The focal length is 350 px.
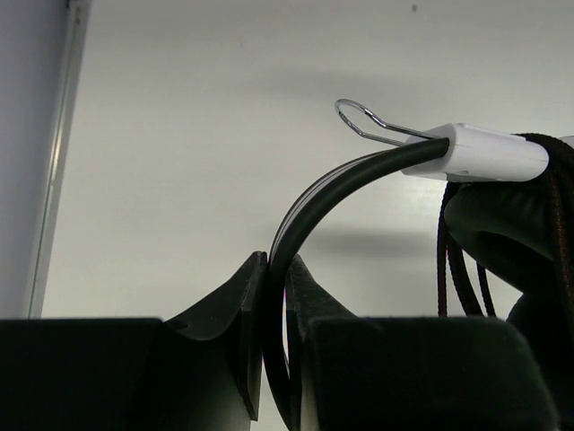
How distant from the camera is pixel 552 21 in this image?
12.47 inches

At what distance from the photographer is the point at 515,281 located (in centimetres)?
13.8

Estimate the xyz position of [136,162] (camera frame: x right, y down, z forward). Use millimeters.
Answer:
(-171, -64, 391)

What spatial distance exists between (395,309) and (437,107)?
0.635ft

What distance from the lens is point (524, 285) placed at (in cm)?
13.5

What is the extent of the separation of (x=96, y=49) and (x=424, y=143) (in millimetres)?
446

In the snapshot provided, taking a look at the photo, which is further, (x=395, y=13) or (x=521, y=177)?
(x=395, y=13)

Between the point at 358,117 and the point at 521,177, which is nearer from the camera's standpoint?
the point at 521,177

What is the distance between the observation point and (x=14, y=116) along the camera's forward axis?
0.417 metres

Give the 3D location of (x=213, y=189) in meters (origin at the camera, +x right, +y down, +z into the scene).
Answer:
(-0.081, -0.032, 0.369)

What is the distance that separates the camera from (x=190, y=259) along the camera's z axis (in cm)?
36.7

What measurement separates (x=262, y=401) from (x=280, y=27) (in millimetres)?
383

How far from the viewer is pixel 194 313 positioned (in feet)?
0.274

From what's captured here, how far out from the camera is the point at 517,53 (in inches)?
12.60

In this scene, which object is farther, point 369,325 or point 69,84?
point 69,84

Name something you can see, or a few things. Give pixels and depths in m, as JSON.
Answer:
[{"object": "ear cup", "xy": [502, 233], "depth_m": 0.133}, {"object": "headband", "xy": [314, 202], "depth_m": 0.117}]

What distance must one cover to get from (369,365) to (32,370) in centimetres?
3.0

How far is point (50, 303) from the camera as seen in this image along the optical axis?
398mm
